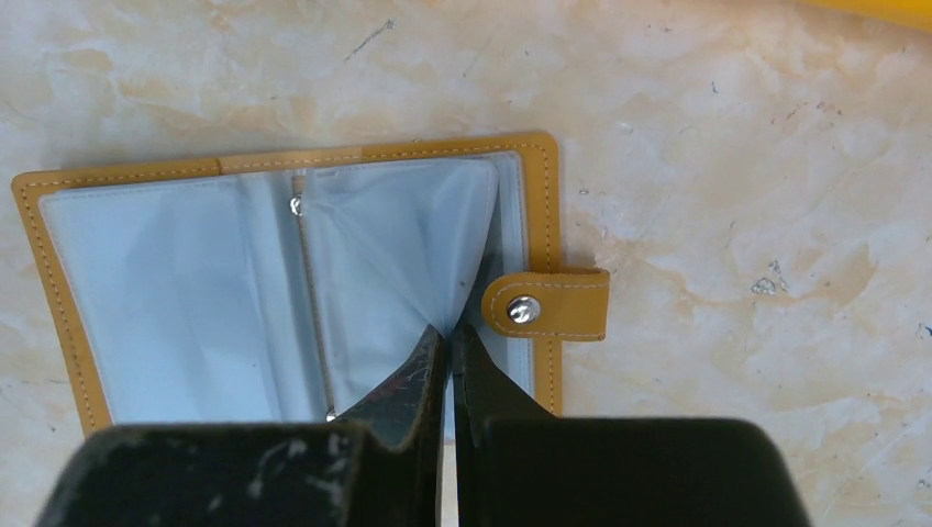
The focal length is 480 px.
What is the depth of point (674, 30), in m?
0.135
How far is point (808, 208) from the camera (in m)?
0.147
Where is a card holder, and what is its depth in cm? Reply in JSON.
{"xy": [251, 273], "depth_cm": 15.2}
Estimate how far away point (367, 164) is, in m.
0.144
